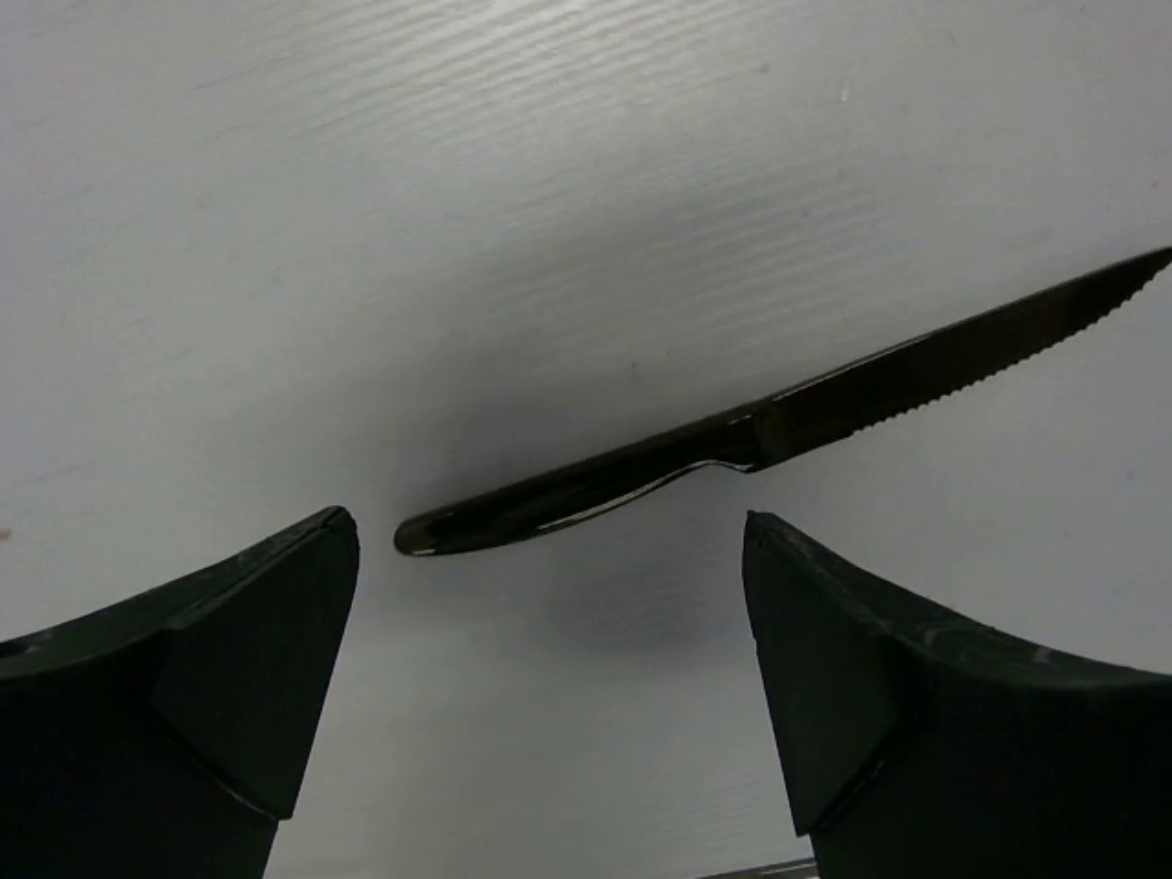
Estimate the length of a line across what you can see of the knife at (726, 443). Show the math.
Real size ≈ 20.6 cm
Edge pixels: (415, 556), (1126, 299)
Apparent size = √((1126 - 415)² + (556 - 299)²) = 756 px
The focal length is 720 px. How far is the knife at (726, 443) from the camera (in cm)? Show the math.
Depth = focal length × real size / apparent size = 720 × 20.6 / 756 = 19.6 cm
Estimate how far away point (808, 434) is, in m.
0.200
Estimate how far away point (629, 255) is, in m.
0.183
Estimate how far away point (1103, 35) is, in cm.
16.2
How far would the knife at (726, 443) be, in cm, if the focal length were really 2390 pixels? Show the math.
Depth = focal length × real size / apparent size = 2390 × 20.6 / 756 = 65.1 cm
